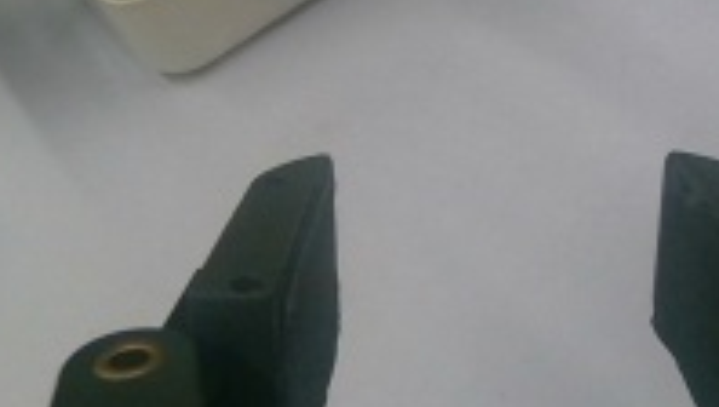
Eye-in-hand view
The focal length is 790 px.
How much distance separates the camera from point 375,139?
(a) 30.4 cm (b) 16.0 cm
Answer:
(a)
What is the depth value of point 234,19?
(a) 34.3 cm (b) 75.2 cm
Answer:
(a)
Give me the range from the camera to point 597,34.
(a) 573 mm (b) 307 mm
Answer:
(b)
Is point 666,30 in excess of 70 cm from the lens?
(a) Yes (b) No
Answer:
(b)
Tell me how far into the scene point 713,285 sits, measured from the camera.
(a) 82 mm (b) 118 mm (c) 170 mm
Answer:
(a)
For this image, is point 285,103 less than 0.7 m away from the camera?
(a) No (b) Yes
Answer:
(b)
